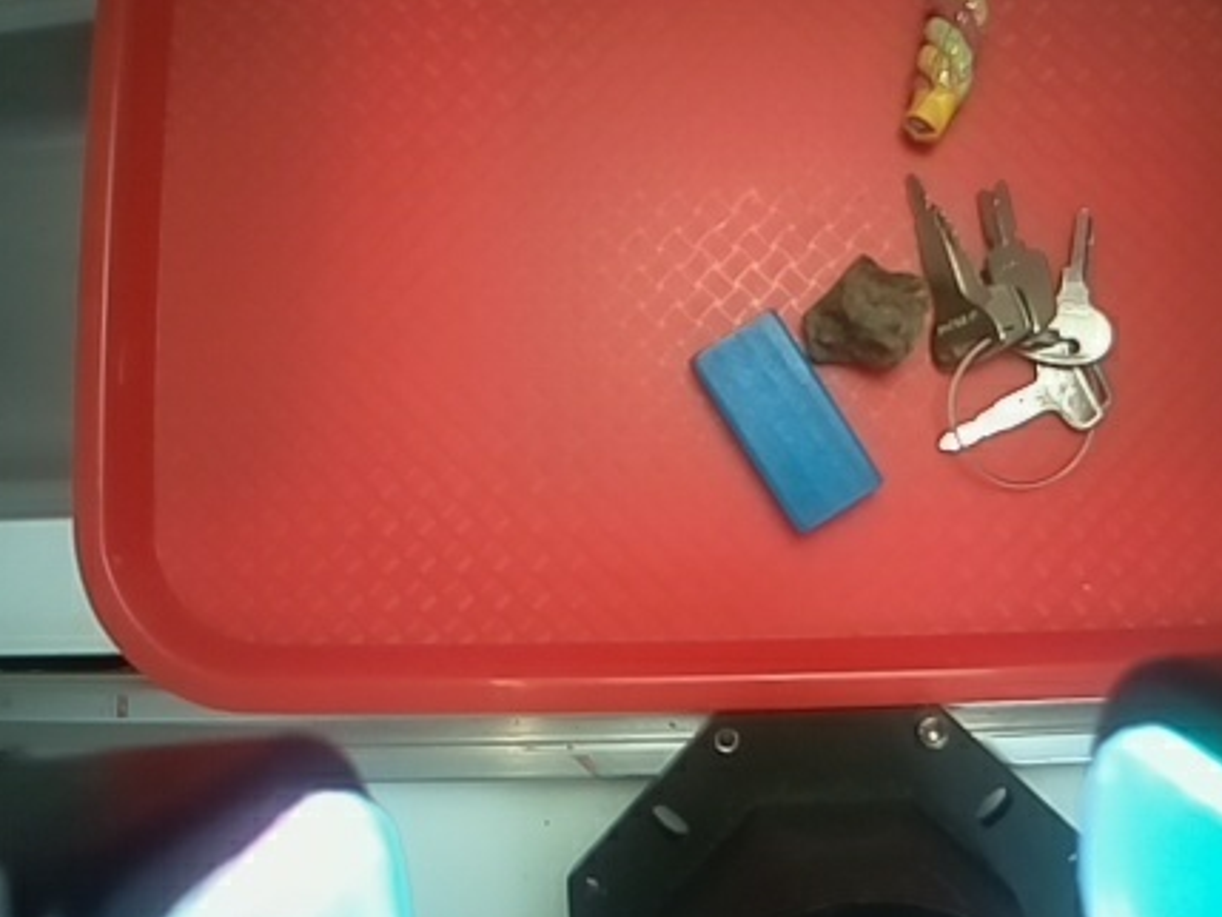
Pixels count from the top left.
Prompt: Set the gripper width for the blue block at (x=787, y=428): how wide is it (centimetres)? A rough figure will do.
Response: Around 3 cm across.

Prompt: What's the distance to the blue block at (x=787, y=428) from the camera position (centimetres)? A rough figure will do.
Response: Depth: 27 cm.

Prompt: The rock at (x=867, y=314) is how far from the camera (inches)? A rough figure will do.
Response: Estimated at 10 in.

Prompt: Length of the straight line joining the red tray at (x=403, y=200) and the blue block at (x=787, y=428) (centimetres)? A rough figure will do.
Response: Close to 14 cm.

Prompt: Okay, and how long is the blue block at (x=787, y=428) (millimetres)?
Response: About 61 mm, I think.

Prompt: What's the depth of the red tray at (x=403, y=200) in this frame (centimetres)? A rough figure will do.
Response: Its depth is about 29 cm.

